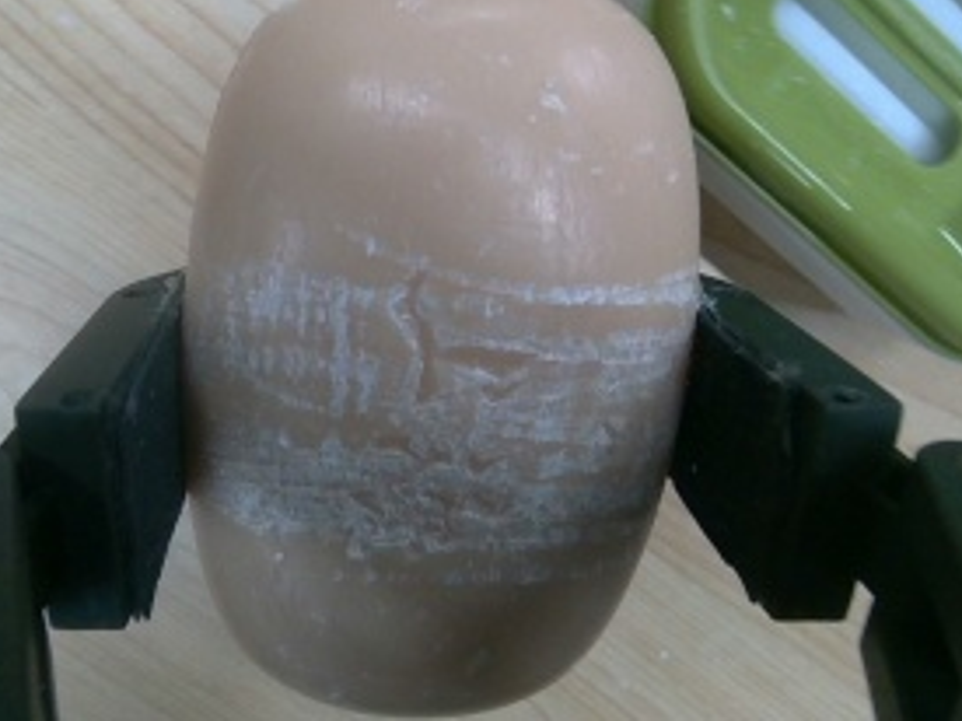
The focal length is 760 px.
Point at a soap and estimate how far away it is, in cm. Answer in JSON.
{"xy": [446, 316], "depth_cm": 6.9}
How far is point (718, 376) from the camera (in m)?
0.082
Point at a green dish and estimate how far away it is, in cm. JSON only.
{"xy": [914, 106], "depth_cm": 12.9}
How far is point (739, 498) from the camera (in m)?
0.079
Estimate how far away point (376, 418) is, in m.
0.072
